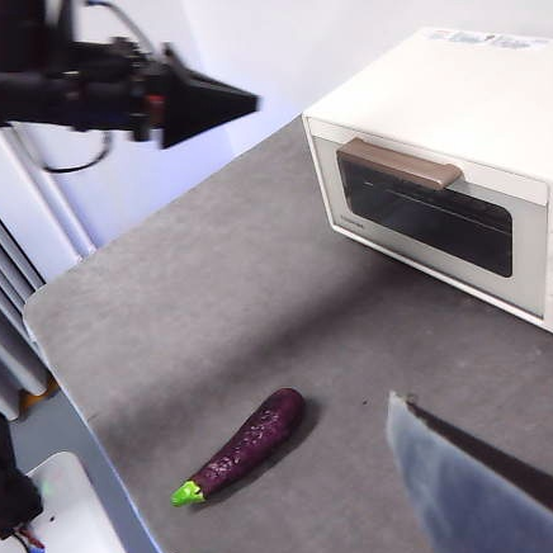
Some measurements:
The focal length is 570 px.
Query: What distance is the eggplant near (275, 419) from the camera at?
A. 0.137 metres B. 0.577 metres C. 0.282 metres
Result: B. 0.577 metres
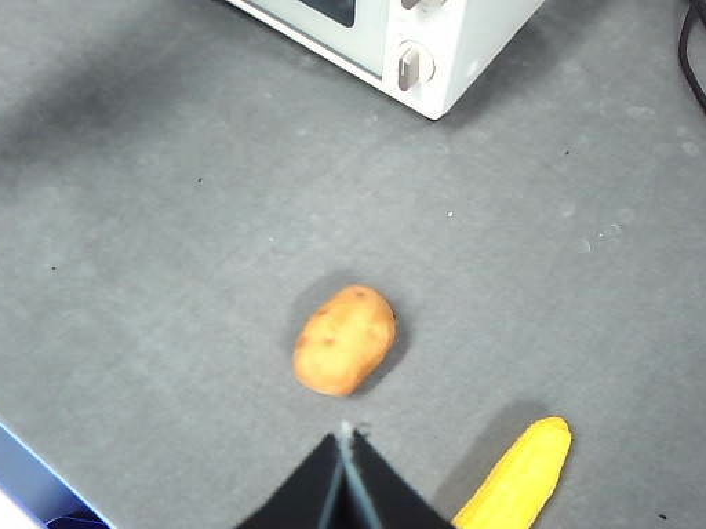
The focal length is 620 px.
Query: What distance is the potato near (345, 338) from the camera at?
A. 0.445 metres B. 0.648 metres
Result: A. 0.445 metres
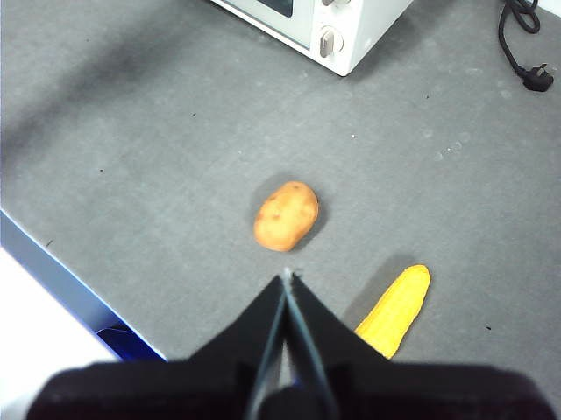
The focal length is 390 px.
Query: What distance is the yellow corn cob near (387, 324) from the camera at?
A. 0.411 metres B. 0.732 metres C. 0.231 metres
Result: A. 0.411 metres
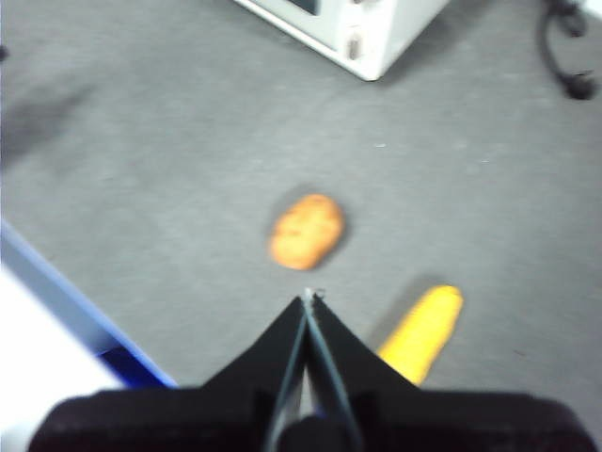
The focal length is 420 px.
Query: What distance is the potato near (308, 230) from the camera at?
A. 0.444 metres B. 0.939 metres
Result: A. 0.444 metres
